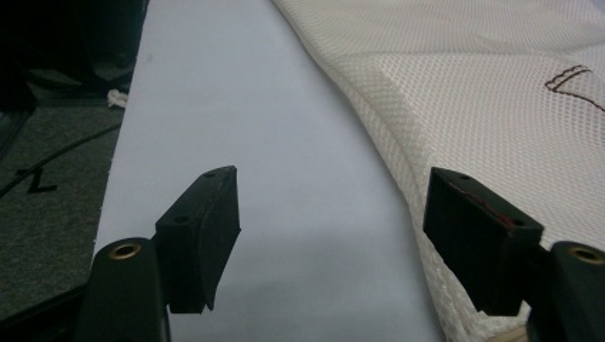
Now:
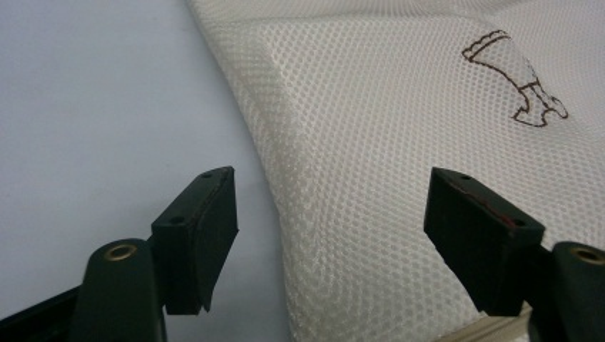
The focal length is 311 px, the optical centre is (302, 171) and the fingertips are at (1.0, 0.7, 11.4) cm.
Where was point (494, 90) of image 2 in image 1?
[582, 115]
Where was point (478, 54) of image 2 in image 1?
[562, 86]
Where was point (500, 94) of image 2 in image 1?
[589, 119]
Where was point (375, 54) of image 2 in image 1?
[469, 82]
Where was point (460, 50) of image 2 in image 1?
[543, 82]
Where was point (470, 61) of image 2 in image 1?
[554, 92]
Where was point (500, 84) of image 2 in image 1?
[588, 110]
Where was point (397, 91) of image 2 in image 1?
[490, 112]
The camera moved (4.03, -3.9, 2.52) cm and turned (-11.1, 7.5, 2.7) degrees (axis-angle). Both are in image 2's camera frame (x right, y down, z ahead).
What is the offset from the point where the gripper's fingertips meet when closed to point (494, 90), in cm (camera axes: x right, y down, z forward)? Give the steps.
Match in image 1: (582, 115)
Lens distortion: small
Corrected for the turn = (582, 115) rotated by (11.1, -7.5, -2.7) degrees = (524, 47)
Disparity in y = 47 - 90 = -43 px
Pixels from centre = 47 - 171 = -124 px
Depth = (focal length * move down - pixels from centre * move ahead) / disparity = (311 * (-3.9) - (-124) * 2.52) / (-43) = (-1212.9 - (-312.48)) / (-43) = -900.42 / (-43) = 20.9 cm
Right of the camera = (x - centre x) * depth / focal length = (494 - 302) * 20.9 / 311 = 12.9 cm
Down from the camera = (y - centre y) * depth / focal length = (90 - 171) * 20.9 / 311 = -5.4 cm
Offset = (right, down, depth) - fingertips = (12.9, -5.4, 20.9) - (1.0, 0.7, 11.4) = (11.9, -6.1, 9.5) cm
Is that point where the fingertips would close? no
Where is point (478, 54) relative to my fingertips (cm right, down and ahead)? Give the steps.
Match in image 1: (562, 86)
Lens distortion: small
Corrected for the turn = (562, 86) rotated by (11.1, -7.5, -2.7) degrees = (510, 17)
Disparity in y = 17 - 54 = -37 px
Pixels from centre = 17 - 171 = -154 px
Depth = (focal length * move down - pixels from centre * move ahead) / disparity = (311 * (-3.9) - (-154) * 2.52) / (-37) = (-1212.9 - (-388.08)) / (-37) = -824.82 / (-37) = 22.3 cm
Right of the camera = (x - centre x) * depth / focal length = (478 - 302) * 22.3 / 311 = 12.6 cm
Down from the camera = (y - centre y) * depth / focal length = (54 - 171) * 22.3 / 311 = -8.4 cm
Offset = (right, down, depth) - fingertips = (12.6, -8.4, 22.3) - (1.0, 0.7, 11.4) = (11.6, -9.1, 10.9) cm
Is that point where the fingertips would close? no
